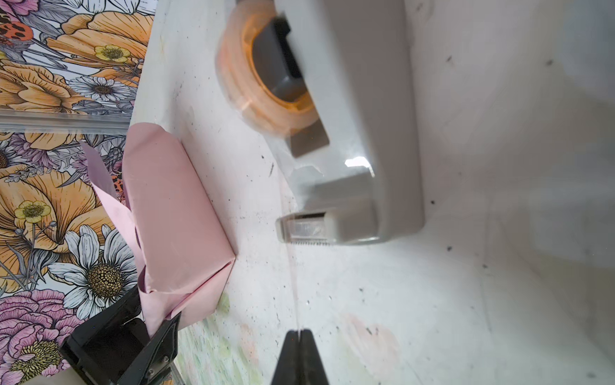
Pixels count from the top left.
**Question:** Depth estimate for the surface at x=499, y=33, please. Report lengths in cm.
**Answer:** roughly 7.8 centimeters

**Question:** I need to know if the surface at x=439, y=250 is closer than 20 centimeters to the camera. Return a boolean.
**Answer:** true

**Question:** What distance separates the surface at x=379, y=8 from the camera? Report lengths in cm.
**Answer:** roughly 8.7 centimeters

